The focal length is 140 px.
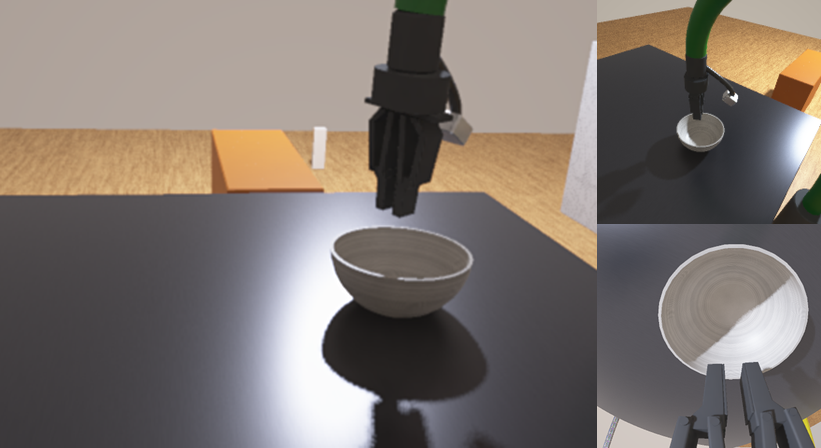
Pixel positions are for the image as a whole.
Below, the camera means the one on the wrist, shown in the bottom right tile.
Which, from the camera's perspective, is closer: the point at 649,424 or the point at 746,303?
the point at 746,303

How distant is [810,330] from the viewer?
193mm

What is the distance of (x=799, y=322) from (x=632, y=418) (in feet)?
2.495

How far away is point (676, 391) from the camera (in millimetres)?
317

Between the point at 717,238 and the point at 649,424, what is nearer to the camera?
the point at 717,238

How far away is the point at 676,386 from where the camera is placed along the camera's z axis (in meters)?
0.306

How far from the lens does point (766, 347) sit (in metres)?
0.177

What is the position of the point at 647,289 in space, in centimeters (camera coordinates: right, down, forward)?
(-8.9, -6.7, 18.0)

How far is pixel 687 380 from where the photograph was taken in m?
0.287

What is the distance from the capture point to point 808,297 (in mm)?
163

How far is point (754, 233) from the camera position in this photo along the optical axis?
127 mm

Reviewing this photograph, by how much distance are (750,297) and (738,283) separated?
0.024 m

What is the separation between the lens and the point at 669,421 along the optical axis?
18.18 inches

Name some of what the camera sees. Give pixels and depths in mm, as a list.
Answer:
- bowl (733, 309): 184 mm

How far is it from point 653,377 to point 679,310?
0.201 m

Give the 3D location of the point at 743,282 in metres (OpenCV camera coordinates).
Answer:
(0.042, -0.067, 0.160)

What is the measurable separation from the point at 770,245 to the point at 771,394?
0.323 m

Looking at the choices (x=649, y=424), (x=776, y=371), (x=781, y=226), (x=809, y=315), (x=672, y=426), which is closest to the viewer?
(x=781, y=226)
